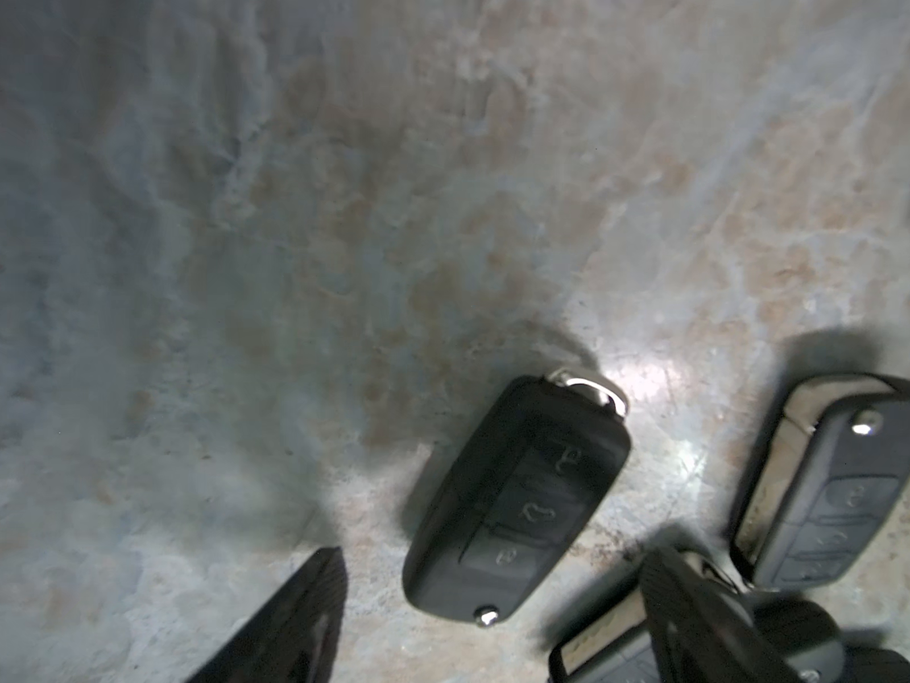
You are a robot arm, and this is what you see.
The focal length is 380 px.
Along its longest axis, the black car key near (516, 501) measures 6.8 cm.
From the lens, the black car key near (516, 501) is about 8.5 cm away.
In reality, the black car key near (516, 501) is 3.3 cm wide.
